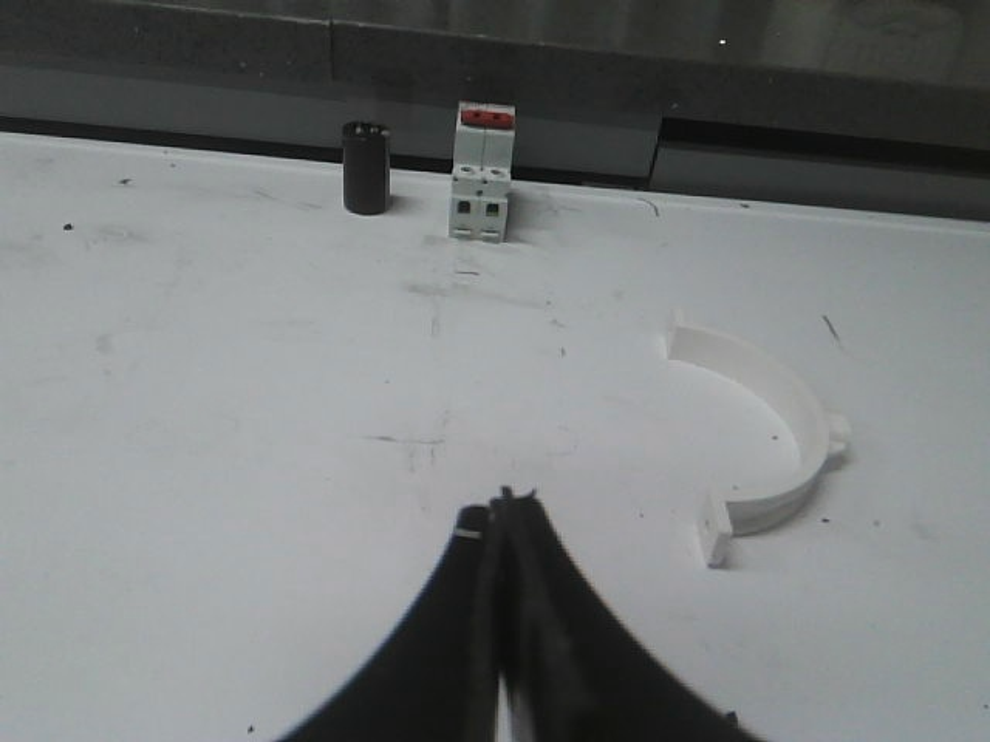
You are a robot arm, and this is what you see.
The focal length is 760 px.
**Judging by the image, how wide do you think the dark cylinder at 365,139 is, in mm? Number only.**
28

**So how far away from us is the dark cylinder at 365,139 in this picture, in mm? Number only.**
467

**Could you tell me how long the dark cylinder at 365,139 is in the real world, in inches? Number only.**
2.2

